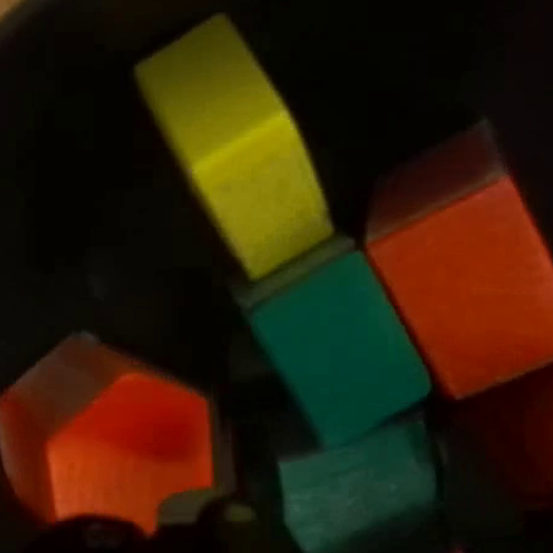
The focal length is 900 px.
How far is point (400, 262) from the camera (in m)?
0.155
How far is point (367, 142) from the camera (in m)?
0.174
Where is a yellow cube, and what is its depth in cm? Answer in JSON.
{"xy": [219, 110], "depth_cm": 14.0}
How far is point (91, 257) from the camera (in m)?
0.183
